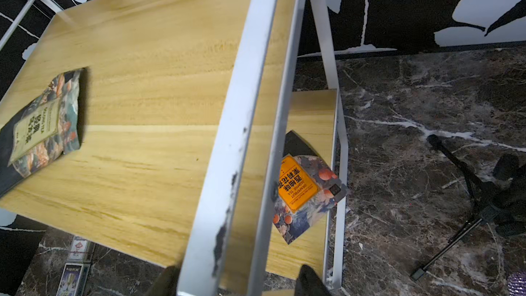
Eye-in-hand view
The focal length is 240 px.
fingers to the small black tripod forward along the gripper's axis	13 centimeters
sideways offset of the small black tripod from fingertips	27 centimeters right
